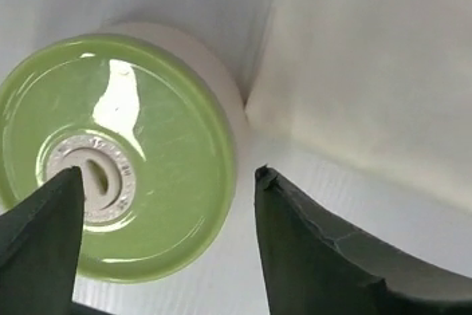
Determine if the lime-green lid seen at column 107, row 97 is positioned left of the end effector. Write 1 for yes and 0 for no.
1
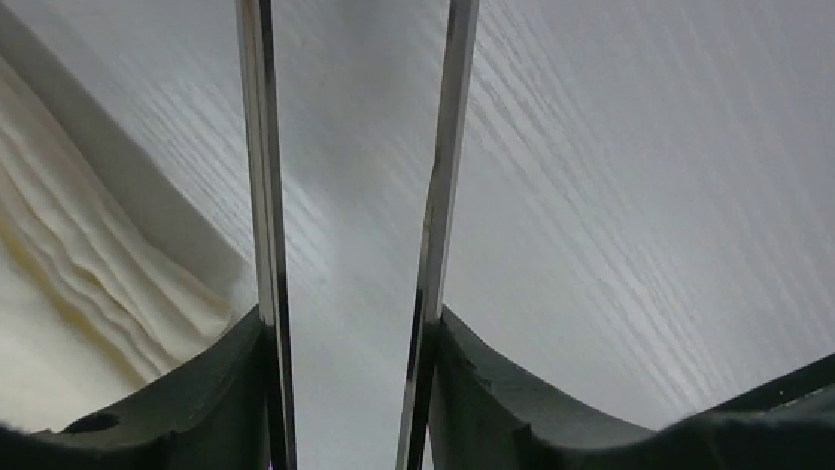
Determine if the cream cloth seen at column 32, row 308 is positioned left of the end effector. Write 1 for yes and 0 for no.
1
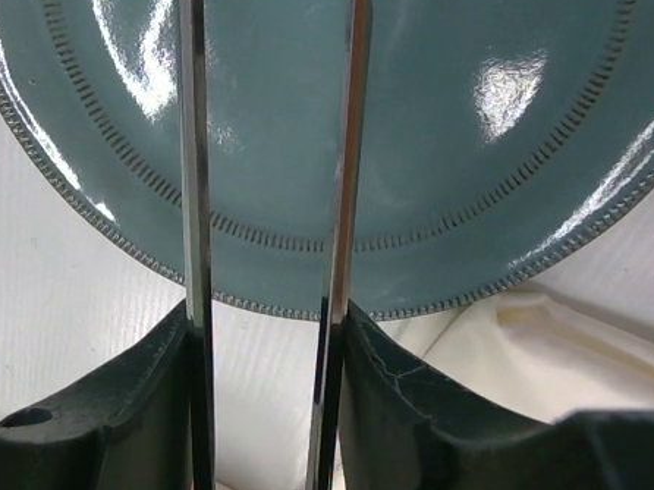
Determine if the grey-blue plate seen at column 556, row 33 is positioned left of the end effector. Write 1 for yes and 0 for no.
0
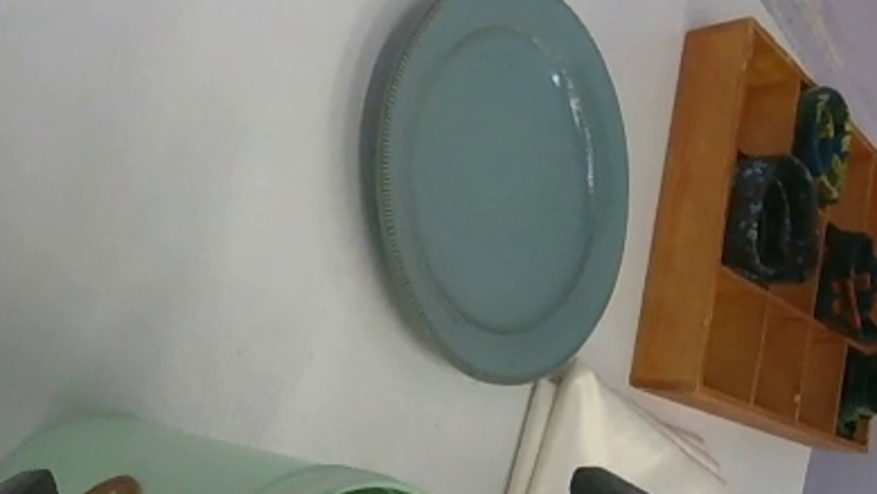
Determine if the grey-blue plate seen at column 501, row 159 is positioned left of the end effector. Write 1 for yes and 0 for no.
0
